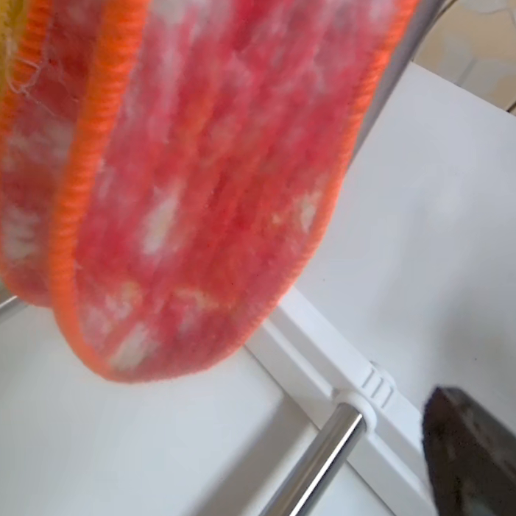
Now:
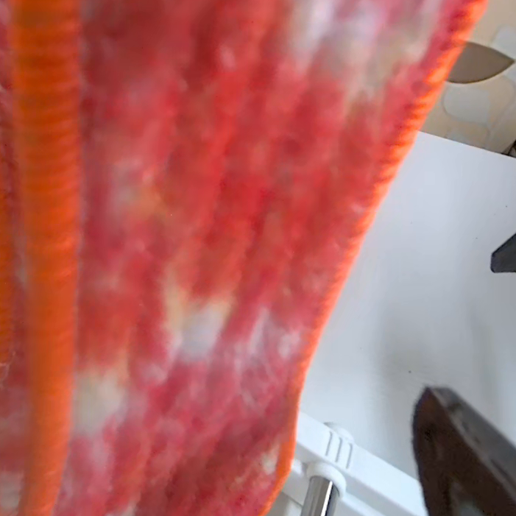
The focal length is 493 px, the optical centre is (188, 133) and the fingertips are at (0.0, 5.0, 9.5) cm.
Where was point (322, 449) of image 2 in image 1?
[359, 380]
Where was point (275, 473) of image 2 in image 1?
[309, 233]
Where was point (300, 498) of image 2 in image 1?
[321, 422]
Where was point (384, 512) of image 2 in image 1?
[411, 467]
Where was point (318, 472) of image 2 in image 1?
[348, 401]
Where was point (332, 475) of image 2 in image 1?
[363, 408]
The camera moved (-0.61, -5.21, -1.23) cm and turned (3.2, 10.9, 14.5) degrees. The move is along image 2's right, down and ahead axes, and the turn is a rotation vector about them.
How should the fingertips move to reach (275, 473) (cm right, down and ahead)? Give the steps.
In image 1: (309, 233)
Lens distortion: small
Without the rotation = (309, 233) rotated by (-3.2, -10.9, -14.5) degrees = (239, 237)
Parallax in y = 237 - 473 = -236 px
Pixels from centre = 237 - 133 = 104 px
Depth = (focal length · move down - pixels from centre · move ahead) / parallax = (493 · (-5.21) - 104 · (-1.23)) / (-236) = (-2568.53 - (-127.92)) / (-236) = -2440.61 / (-236) = 10.3 cm
Right of the camera ≈ 1.8 cm
Down from the camera ≈ 6.7 cm
Offset = (right, down, depth) - fingertips = (1.8, 6.7, 10.3) - (0.0, 5.0, 9.5) = (1.8, 1.7, 0.8) cm
Would closing now pinch that exact spot? maybe
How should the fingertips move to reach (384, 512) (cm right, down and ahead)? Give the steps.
In image 1: (411, 467)
Lens distortion: small
Without the rotation = (411, 467) rotated by (-3.2, -10.9, -14.5) degrees = (387, 427)
Parallax in y = 427 - 512 = -85 px
Pixels from centre = 427 - 133 = 294 px
Depth = (focal length · move down - pixels from centre · move ahead) / parallax = (493 · (-5.21) - 294 · (-1.23)) / (-85) = (-2568.53 - (-361.62)) / (-85) = -2206.91 / (-85) = 26.0 cm
Right of the camera ≈ 10.4 cm
Down from the camera ≈ 18.8 cm
Offset = (right, down, depth) - fingertips = (10.4, 18.8, 26.0) - (0.0, 5.0, 9.5) = (10.4, 13.8, 16.5) cm
Would closing now pinch that exact spot? no
